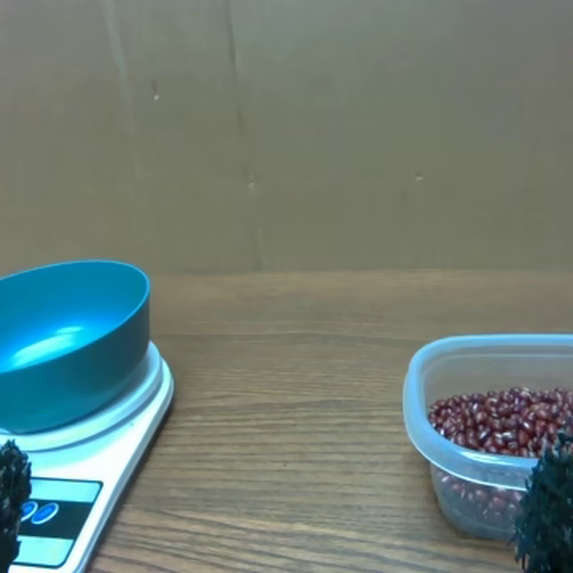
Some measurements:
> I want a half-size crop that excludes the part of the scale @ [83, 454]. Which half do I discard, left or right?
Options: right | left
left
> After flipping this image so left swaps with right, is the bowl @ [40, 379] on the right or left?
Options: left | right
right
